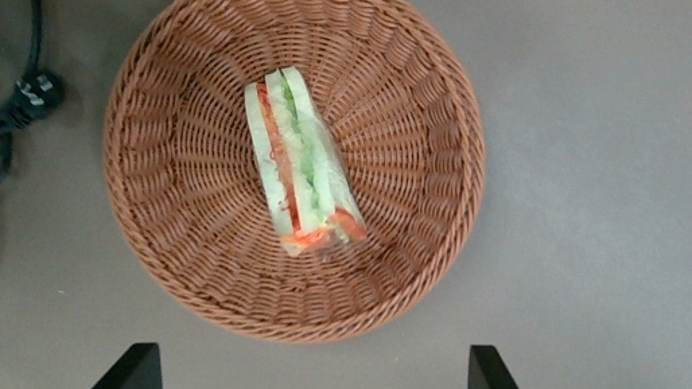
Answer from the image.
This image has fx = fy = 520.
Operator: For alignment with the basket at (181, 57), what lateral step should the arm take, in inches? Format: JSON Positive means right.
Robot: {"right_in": -5.0}
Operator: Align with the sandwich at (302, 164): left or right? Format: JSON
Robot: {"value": "left"}
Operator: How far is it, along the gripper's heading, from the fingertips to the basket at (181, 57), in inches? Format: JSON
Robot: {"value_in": 10.7}
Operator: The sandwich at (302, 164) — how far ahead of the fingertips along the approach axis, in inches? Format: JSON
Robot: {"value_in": 7.8}
